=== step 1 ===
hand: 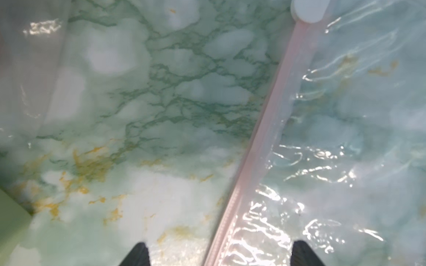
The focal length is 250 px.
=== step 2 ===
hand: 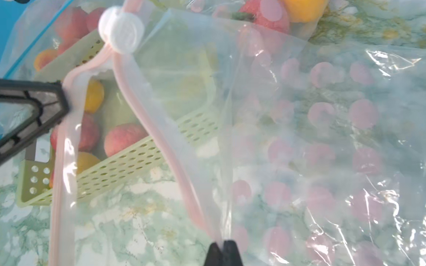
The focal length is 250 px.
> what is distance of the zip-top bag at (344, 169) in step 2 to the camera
10.0 inches.
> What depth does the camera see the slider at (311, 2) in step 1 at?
4.3 inches.
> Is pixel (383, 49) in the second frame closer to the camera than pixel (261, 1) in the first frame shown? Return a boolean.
False
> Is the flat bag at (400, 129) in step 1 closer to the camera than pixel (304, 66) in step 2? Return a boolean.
True
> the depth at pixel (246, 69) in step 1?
4.7 inches.
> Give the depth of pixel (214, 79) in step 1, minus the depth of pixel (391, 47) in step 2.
-5.8 inches.
